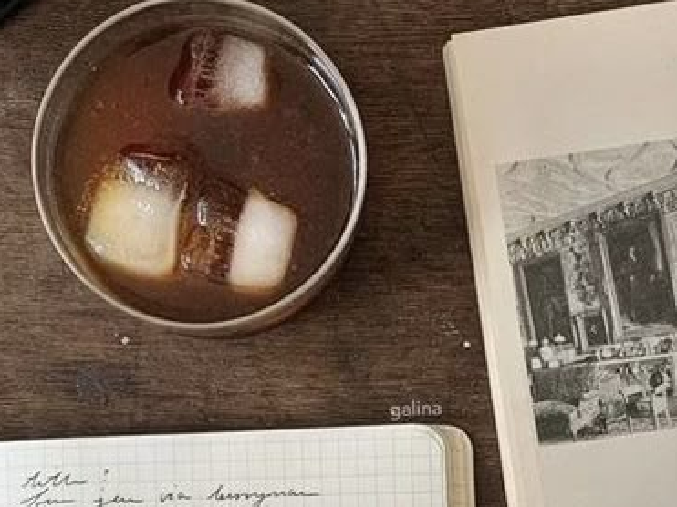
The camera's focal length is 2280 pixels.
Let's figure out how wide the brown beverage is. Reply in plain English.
The physical width of the brown beverage comes out to 0.077 m.
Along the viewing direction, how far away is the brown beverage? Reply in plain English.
From the lens, the brown beverage is about 0.577 m away.
